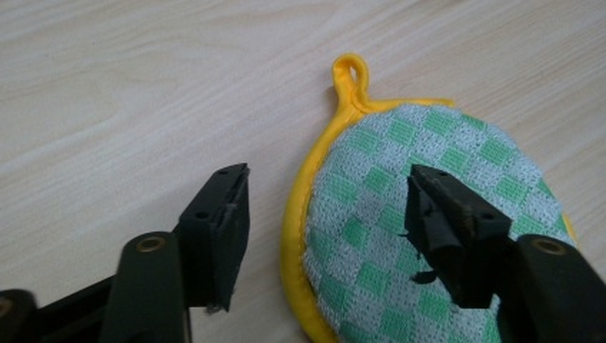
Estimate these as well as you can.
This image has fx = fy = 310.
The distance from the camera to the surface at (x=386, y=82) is 16.3 cm.
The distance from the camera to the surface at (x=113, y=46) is 15.5 cm.
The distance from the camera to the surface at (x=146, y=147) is 14.4 cm.
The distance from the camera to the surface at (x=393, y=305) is 10.7 cm.
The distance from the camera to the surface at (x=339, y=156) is 12.2 cm.
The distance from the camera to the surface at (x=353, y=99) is 14.4 cm.
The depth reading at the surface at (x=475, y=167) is 12.2 cm.
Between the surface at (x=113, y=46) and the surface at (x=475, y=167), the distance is 17.8 cm.
